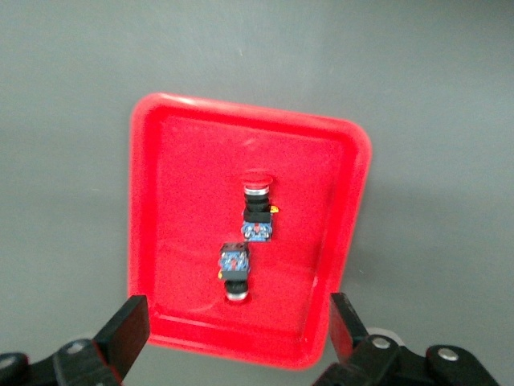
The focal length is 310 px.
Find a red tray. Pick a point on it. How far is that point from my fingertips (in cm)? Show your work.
Where the fingertips would meet: at (239, 314), depth ≈ 16.4 cm
Red tray: at (185, 202), depth ≈ 38.6 cm
Forward = object depth − fingertip depth = 38.6 − 16.4 = 22.2 cm
Right of the fingertips ≈ -8.1 cm
Down from the fingertips ≈ -5.5 cm
Total distance = √(forward² + right² + down²) = √(22.2² + (-8.1)² + (-5.5)²) = 24.3 cm
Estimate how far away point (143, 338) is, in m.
0.145
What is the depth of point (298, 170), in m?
0.362
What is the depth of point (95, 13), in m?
0.333
